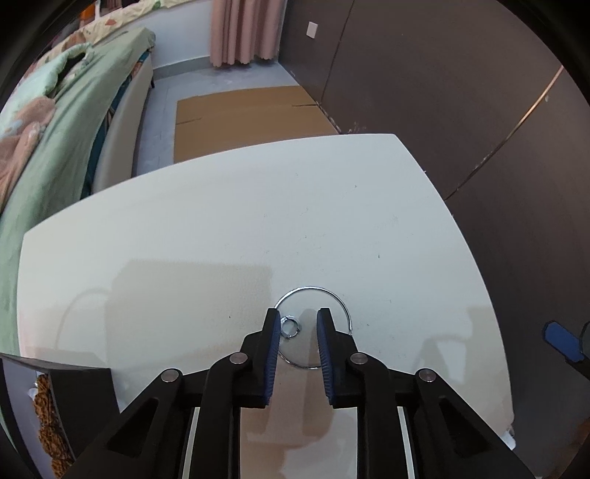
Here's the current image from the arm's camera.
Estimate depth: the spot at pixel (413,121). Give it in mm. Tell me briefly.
The depth of the spot at pixel (413,121) is 508mm.
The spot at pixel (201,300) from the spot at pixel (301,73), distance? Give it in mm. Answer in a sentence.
The spot at pixel (201,300) and the spot at pixel (301,73) sit about 1314mm from each other.
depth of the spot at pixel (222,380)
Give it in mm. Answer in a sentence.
From where the picture was taken, the spot at pixel (222,380) is about 66mm away.
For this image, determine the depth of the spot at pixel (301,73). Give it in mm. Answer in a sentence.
In camera coordinates, the spot at pixel (301,73) has a depth of 944mm.
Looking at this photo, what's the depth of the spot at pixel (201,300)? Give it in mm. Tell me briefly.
The camera depth at the spot at pixel (201,300) is 125mm.
